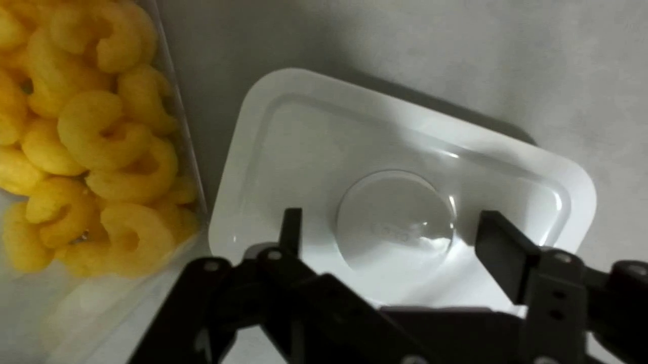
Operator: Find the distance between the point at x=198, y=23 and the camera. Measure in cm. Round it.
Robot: 18 cm
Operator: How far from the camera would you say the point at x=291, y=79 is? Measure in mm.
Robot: 178 mm
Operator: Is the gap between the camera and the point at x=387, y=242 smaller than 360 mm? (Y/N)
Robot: Y
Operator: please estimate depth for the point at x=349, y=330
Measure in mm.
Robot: 81 mm
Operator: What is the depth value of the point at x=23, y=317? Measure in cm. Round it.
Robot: 23 cm
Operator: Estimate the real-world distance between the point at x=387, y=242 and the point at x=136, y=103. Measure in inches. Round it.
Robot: 5 in
